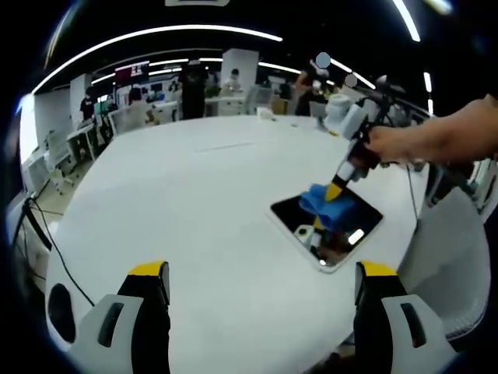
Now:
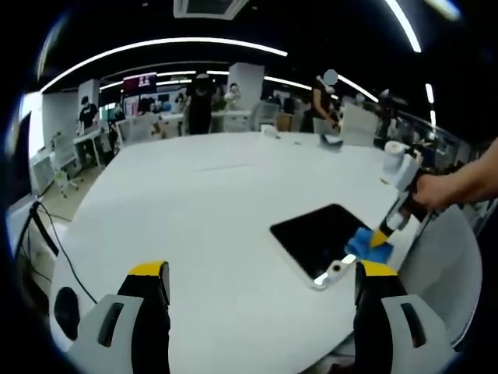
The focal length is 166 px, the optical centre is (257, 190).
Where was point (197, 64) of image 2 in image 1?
[189, 51]
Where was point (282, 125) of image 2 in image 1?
[277, 110]
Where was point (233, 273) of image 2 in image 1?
[233, 255]
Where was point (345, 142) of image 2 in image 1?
hidden
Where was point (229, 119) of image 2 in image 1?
[224, 105]
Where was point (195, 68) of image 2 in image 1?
[188, 56]
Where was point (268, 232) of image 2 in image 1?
[269, 211]
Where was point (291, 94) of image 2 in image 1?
[286, 80]
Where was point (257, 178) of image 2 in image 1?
[254, 158]
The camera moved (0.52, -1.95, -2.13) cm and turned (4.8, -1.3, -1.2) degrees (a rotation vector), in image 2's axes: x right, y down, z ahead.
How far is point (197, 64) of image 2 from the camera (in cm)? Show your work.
Match in image 1: (189, 51)
Lens distortion: too large to triangulate
Depth by eye ~ 331.3 cm
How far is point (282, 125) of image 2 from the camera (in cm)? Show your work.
Match in image 1: (277, 110)
Lens distortion: too large to triangulate
Depth by eye ~ 384.7 cm
